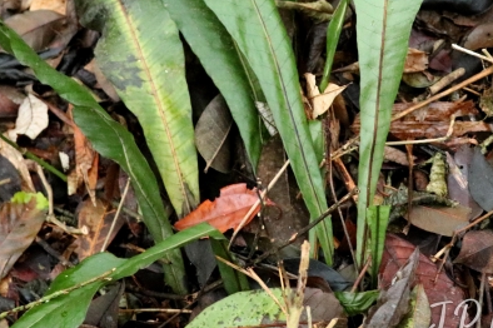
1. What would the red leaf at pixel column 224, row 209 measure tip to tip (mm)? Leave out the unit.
79
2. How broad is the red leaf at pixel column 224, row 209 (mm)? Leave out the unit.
33
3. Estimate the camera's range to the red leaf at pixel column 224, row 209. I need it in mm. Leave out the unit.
847
